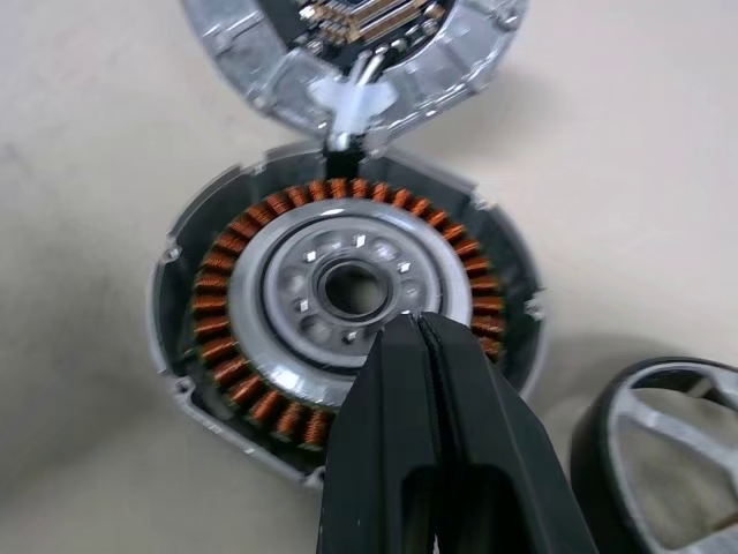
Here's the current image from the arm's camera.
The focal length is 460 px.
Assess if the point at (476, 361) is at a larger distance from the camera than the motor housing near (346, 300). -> No.
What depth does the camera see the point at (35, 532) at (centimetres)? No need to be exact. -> Roughly 10 centimetres.
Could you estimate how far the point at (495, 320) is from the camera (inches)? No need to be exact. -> Roughly 5 inches.
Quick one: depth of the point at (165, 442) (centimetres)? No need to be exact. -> Roughly 11 centimetres.
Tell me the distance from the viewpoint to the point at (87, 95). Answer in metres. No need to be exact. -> Roughly 0.17 metres.
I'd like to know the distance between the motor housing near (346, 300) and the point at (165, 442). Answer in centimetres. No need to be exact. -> Roughly 6 centimetres.
